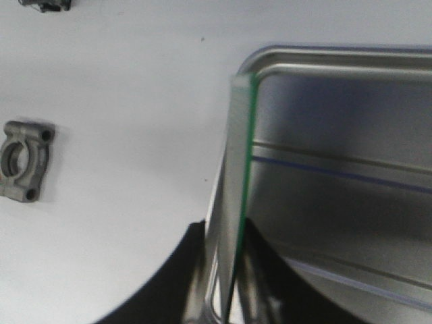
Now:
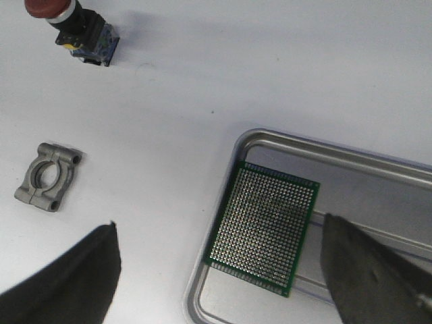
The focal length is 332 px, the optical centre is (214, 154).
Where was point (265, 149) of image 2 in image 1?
[284, 78]
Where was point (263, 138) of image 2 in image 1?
[278, 61]
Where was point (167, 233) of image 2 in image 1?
[163, 215]
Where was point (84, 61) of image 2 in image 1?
[41, 9]
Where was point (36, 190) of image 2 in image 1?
[7, 178]
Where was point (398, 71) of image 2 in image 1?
out of view
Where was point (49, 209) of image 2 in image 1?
[25, 200]
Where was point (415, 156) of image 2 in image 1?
out of view
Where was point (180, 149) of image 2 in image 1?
[166, 100]
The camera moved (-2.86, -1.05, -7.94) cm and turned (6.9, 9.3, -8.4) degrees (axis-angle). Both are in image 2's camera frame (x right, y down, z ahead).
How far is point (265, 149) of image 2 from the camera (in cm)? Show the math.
Same point in image 1: (284, 78)
Lens distortion: small
With the camera's turn undone = (284, 78) rotated by (-6.9, -9.3, 8.4) degrees = (235, 127)
Disparity in x = 235 - 265 = -30 px
Pixels from centre = 235 - 214 = 21 px
Depth = (focal length * move right - pixels from centre * move ahead) / disparity = (332 * (-2.86) - 21 * (-7.94)) / (-30) = (-949.52 - (-166.74)) / (-30) = -782.78 / (-30) = 26.1 cm
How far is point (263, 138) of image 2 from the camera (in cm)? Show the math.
Same point in image 1: (278, 61)
Lens distortion: small
With the camera's turn undone = (278, 61) rotated by (-6.9, -9.3, 8.4) degrees = (232, 110)
Disparity in x = 232 - 263 = -31 px
Pixels from centre = 232 - 214 = 18 px
Depth = (focal length * move right - pixels from centre * move ahead) / disparity = (332 * (-2.86) - 18 * (-7.94)) / (-31) = (-949.52 - (-142.92)) / (-31) = -806.6 / (-31) = 26.0 cm
